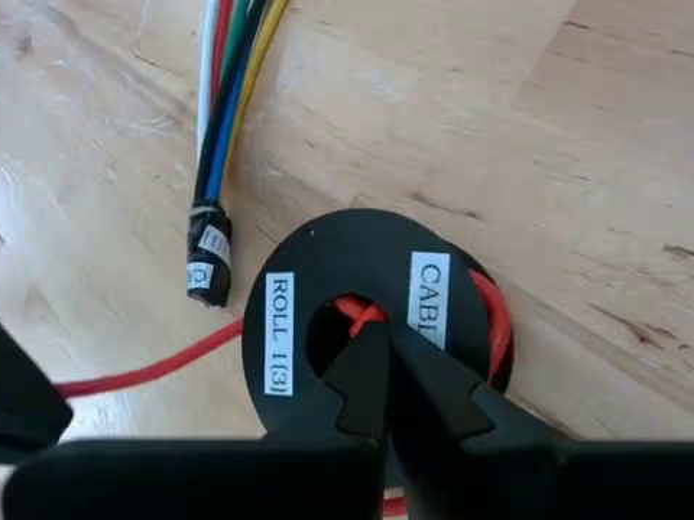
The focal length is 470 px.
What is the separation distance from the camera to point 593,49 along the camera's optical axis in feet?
0.35

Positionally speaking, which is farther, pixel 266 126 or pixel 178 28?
pixel 178 28

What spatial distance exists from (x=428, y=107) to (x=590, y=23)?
42 millimetres

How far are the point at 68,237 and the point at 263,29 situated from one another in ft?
0.36

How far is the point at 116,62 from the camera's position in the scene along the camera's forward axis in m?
0.18

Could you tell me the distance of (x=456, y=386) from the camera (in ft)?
0.24

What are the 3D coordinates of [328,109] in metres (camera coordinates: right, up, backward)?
(-0.005, 0.045, -0.138)

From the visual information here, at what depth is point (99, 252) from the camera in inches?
6.92

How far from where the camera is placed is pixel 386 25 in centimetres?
13.3

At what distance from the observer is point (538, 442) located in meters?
0.06

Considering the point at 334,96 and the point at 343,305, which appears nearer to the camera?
the point at 343,305

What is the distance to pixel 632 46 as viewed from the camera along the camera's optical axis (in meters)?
0.10

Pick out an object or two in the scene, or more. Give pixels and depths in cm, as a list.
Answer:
- black labelled spool [363, 309]: 10.0 cm

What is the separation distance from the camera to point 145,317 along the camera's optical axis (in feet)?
0.53

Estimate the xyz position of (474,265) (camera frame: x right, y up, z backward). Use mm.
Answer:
(31, -1, -114)

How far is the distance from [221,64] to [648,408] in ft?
0.49

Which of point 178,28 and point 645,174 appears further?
point 178,28

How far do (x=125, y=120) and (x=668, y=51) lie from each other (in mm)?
172
